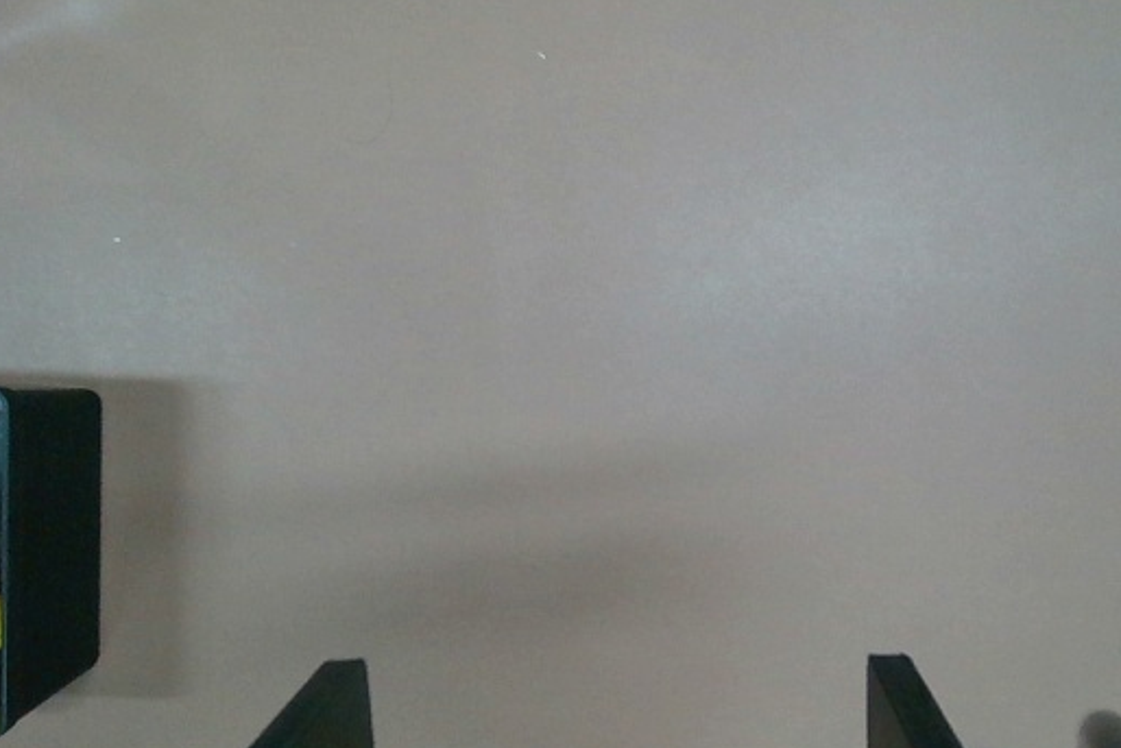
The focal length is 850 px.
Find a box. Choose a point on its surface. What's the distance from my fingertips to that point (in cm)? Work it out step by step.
Where the fingertips would meet: at (619, 670), depth ≈ 16.4 cm
Box: at (49, 557), depth ≈ 59.6 cm
Ahead = object depth − fingertip depth = 59.6 − 16.4 = 43.2 cm
Right of the fingertips ≈ -43.6 cm
Down from the fingertips ≈ 7.9 cm
Total distance = √(ahead² + right² + down²) = √(43.2² + (-43.6)² + 7.9²) = 61.9 cm
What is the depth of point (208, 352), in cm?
65.7
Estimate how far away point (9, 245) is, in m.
0.660
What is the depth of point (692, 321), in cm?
64.2
